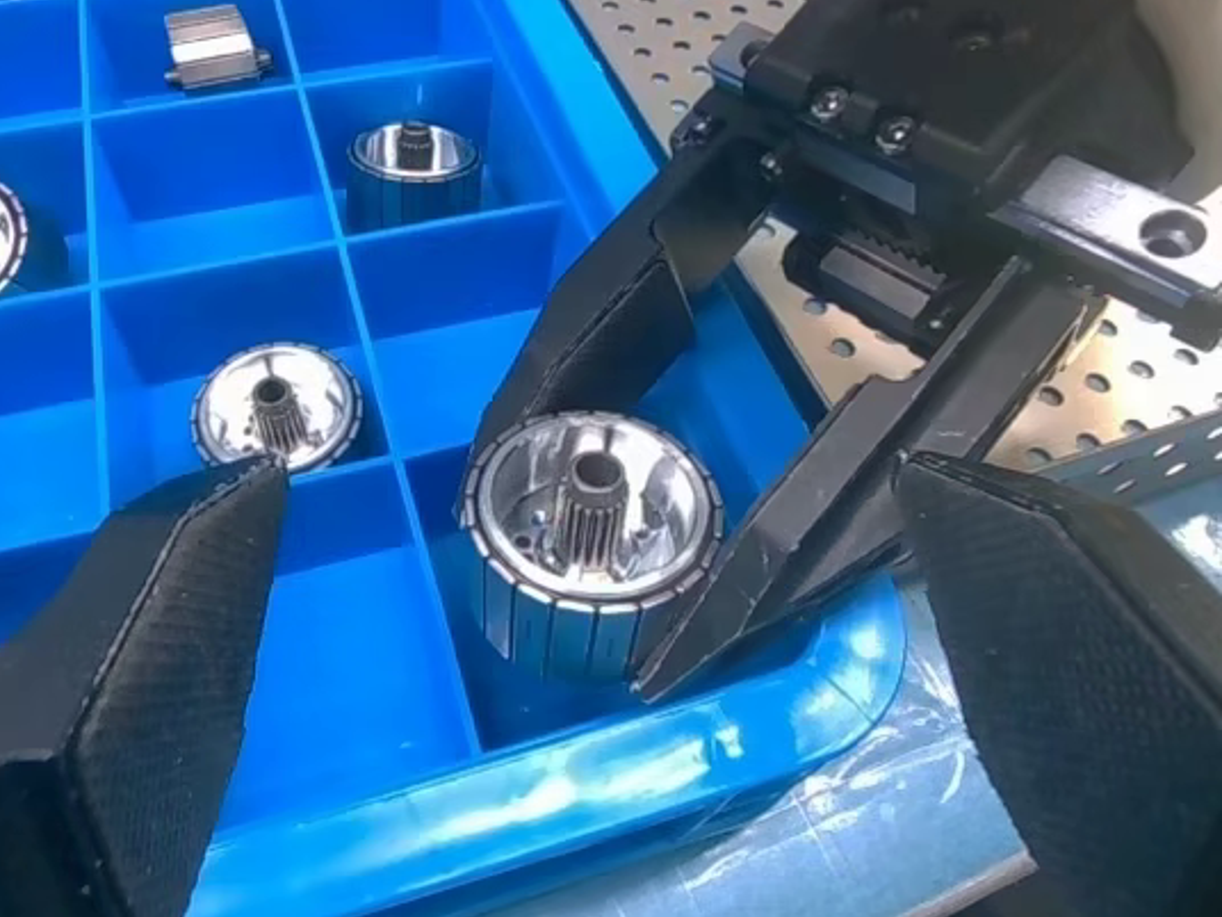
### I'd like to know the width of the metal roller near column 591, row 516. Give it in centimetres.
3.7 centimetres

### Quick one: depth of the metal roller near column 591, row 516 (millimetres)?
130 millimetres

